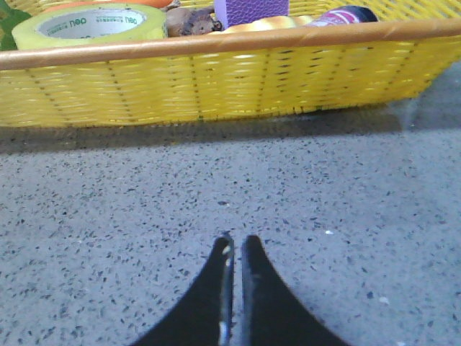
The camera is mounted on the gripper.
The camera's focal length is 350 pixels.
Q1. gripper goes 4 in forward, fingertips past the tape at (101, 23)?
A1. nope

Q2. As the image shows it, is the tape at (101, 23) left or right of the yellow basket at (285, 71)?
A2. left

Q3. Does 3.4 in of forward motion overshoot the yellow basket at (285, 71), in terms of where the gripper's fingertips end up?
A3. nope

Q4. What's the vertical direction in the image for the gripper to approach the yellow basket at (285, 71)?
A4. up

